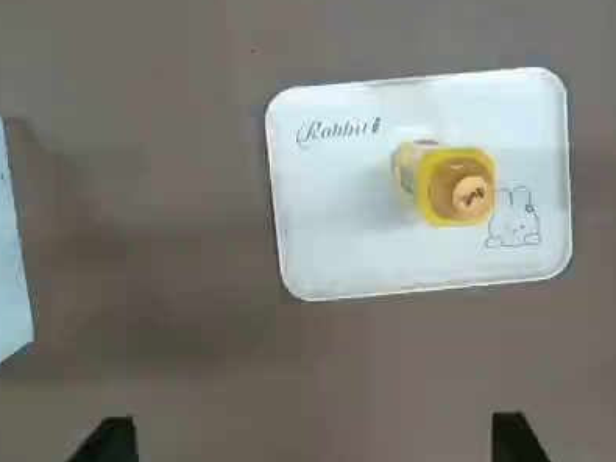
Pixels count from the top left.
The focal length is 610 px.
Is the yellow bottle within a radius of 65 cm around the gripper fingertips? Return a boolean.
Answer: True
